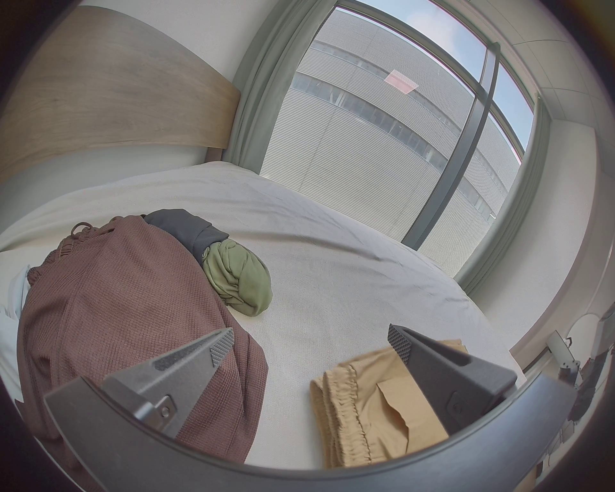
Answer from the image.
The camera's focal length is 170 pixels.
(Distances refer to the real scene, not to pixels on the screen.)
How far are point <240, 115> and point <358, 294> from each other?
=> 1.149 meters
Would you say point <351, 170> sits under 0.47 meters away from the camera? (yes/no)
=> no
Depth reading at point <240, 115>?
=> 0.811 meters
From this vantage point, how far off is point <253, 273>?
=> 0.226 meters
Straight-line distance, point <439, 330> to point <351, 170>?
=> 1.087 meters
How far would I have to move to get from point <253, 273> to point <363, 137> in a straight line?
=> 1.216 meters
